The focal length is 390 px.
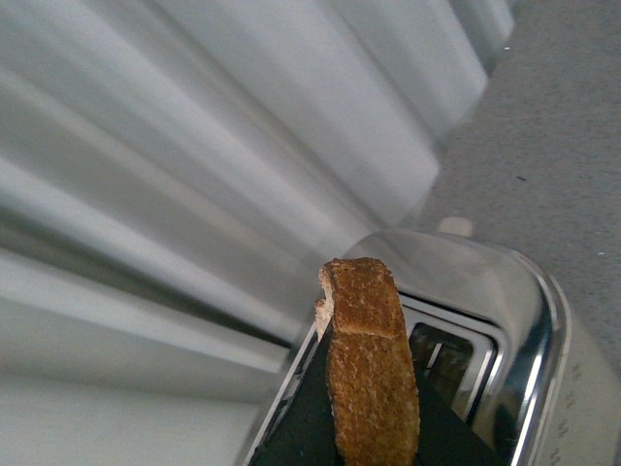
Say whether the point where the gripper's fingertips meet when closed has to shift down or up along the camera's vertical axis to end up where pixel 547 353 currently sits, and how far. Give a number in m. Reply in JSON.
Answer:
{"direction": "down", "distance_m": 0.029}

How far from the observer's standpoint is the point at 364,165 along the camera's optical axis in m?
0.477

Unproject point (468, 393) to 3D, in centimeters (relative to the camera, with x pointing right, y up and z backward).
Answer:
(7.3, -7.3, -17.9)

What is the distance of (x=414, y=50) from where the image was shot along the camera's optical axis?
18.83 inches

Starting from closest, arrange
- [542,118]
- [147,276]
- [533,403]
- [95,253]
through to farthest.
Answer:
[533,403]
[95,253]
[147,276]
[542,118]

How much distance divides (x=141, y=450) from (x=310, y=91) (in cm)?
36.4

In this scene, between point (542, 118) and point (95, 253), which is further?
point (542, 118)

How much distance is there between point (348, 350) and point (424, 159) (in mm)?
457

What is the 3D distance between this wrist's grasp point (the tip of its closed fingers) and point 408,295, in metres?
0.138

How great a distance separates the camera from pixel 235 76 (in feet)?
1.260

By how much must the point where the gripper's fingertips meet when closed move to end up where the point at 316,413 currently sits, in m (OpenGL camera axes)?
(-0.007, -0.007, 0.035)

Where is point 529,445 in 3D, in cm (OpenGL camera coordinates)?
(8.9, -8.4, -15.6)

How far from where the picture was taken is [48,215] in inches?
10.54

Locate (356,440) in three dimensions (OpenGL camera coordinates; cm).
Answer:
(0.7, -3.2, -6.1)

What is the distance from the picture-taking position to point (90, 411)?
0.286m

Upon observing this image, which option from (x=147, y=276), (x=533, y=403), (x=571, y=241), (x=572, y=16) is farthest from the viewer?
(x=572, y=16)

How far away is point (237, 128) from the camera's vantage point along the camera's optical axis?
1.073ft

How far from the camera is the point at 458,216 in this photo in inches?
18.14

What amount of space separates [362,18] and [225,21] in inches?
7.02

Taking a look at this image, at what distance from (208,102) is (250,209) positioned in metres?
0.123

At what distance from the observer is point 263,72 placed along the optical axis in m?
0.383

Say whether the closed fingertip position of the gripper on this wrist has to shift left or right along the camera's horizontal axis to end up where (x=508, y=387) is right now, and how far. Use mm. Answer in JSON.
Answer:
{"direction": "right", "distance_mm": 79}

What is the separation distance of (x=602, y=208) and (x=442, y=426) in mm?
387

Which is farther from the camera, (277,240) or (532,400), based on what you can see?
(277,240)

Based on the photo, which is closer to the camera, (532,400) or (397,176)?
(532,400)

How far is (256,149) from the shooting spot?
1.118 ft

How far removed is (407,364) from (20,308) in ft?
0.990
